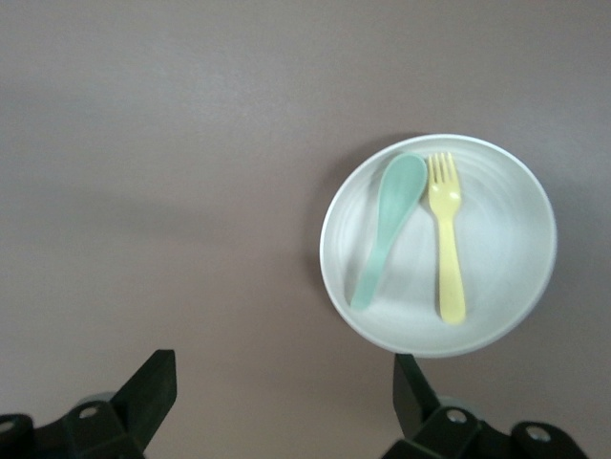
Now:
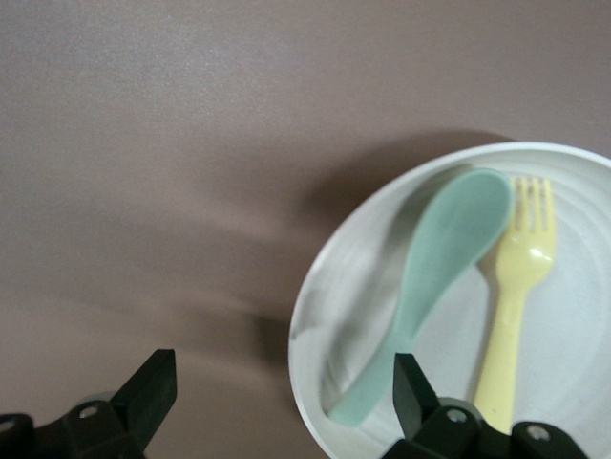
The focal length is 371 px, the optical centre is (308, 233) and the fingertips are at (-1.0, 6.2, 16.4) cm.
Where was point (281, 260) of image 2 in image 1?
[311, 220]
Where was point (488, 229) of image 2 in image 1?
[417, 186]
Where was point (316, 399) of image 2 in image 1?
[342, 296]
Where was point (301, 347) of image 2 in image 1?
[328, 267]
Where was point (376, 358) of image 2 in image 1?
[368, 263]
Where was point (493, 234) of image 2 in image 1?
[420, 188]
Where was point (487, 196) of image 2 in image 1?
[412, 167]
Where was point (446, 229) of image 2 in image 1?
[394, 189]
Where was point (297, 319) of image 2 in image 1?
[323, 252]
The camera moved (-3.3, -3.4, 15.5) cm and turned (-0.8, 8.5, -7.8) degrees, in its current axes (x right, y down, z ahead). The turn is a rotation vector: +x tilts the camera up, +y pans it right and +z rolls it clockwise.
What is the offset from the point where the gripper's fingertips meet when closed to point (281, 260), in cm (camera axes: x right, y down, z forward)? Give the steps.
Match in image 1: (311, 220)
Lens distortion: small
With the camera's turn undone = (311, 220) rotated by (0.8, -8.5, 7.8) degrees = (258, 211)
Shift in y = 211 - 260 = -49 px
Pixels from centre = 211 - 233 = -22 px
Depth = (focal length * move down - pixels from centre * move ahead) / shift = (371 * (-3.4) - (-22) * 15.5) / (-49) = (-1261.4 - (-341)) / (-49) = -920.4 / (-49) = 18.8 cm
Right of the camera = (x - centre x) * depth / focal length = (281 - 308) * 18.8 / 371 = -1.4 cm
Down from the camera = (y - centre y) * depth / focal length = (260 - 233) * 18.8 / 371 = 1.4 cm
Offset = (right, down, depth) - fingertips = (-1.4, 1.4, 18.8) - (-1.0, 6.2, 16.4) = (-0.4, -4.8, 2.4) cm
Between the fingers? no
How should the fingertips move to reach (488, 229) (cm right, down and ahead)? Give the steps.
Match in image 1: (417, 186)
Lens distortion: small
With the camera's turn undone = (417, 186) rotated by (0.8, -8.5, 7.8) degrees = (365, 193)
Shift in x = 365 - 488 = -123 px
Pixels from centre = 365 - 308 = 57 px
Depth = (focal length * move right - pixels from centre * move ahead) / shift = (371 * (-3.3) - 57 * 15.5) / (-123) = (-1224.3 - 883.5) / (-123) = -2107.8 / (-123) = 17.1 cm
Right of the camera = (x - centre x) * depth / focal length = (488 - 308) * 17.1 / 371 = 8.3 cm
Down from the camera = (y - centre y) * depth / focal length = (229 - 233) * 17.1 / 371 = -0.2 cm
Offset = (right, down, depth) - fingertips = (8.3, -0.2, 17.1) - (-1.0, 6.2, 16.4) = (9.3, -6.4, 0.7) cm
Between the fingers? no
